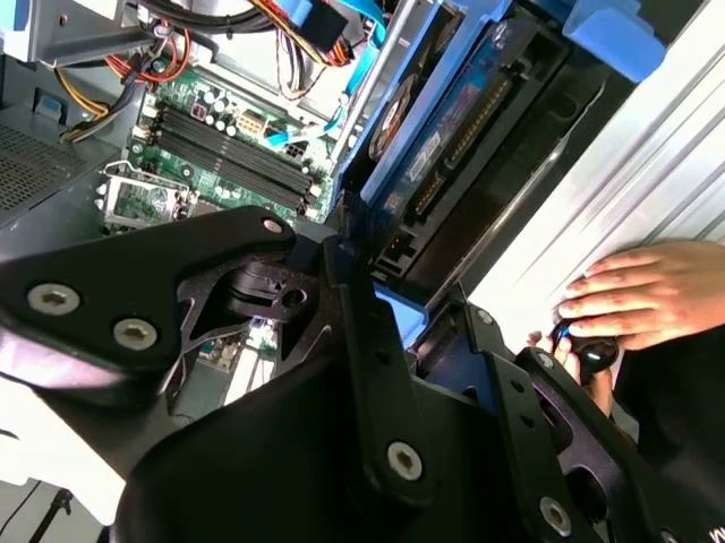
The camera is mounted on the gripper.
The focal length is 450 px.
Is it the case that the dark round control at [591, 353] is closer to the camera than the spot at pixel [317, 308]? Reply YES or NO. NO.
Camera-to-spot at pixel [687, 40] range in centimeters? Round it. 35cm.
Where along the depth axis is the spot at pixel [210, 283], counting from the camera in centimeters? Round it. 9cm.
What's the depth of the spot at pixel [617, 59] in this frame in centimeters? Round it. 10cm.
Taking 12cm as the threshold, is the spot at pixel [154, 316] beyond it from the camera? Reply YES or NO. NO.
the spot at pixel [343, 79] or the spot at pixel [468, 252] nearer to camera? The spot at pixel [468, 252].
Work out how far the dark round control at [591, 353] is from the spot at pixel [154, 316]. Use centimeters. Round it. 47cm.
